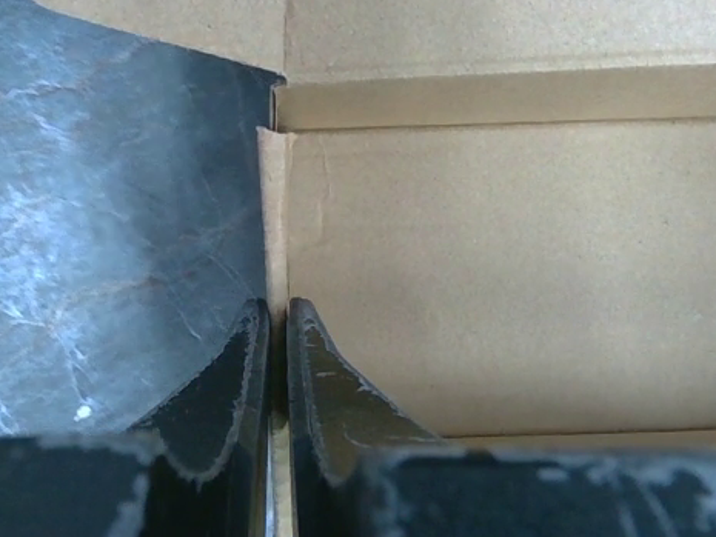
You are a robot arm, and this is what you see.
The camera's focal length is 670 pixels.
Which has the larger depth value, pixel column 288, row 83 or pixel column 88, row 382? pixel column 88, row 382
Which has the larger depth value, pixel column 448, row 46 or pixel column 595, row 431? pixel column 595, row 431
Could you check if pixel column 317, row 231 is closer to the camera than 10 cm? (yes/no) No
distance from camera to pixel column 333, row 313 (centimeters)? A rough figure will do. Number only. 18
What is the Euclidean distance between pixel column 317, row 231 and pixel column 88, row 382 (centimeters)? A rough figure will do. Number only. 7
